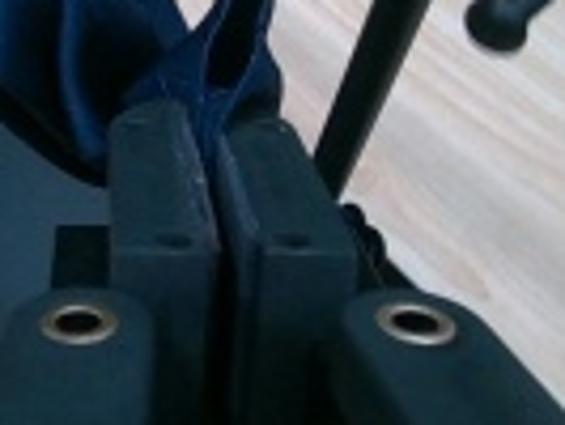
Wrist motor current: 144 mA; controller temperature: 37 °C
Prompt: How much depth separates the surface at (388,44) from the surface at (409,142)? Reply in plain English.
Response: The difference in camera distance, the surface at (409,142) minus the surface at (388,44), is 142 millimeters.

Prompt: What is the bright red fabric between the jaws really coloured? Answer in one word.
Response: Blue

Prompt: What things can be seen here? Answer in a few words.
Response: Gripper jaws, blue fabric, dark rod, wood-grain surface

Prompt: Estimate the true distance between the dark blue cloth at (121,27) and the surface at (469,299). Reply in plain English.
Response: Taking depth into account, the dark blue cloth at (121,27) and the surface at (469,299) are 209 millimeters apart.

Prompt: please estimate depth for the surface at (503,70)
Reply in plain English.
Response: From the viewpoint of this photo, the surface at (503,70) is 381 millimeters away.

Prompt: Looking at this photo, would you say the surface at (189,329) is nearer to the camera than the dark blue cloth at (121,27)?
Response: Yep

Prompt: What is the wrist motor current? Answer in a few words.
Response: 144 mA

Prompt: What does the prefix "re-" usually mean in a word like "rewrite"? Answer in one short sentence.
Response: It usually means "again".

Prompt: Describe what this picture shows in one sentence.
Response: A dark two-jaw gripper is holding a piece of dark blue fabric above a pale wood-grain surface.

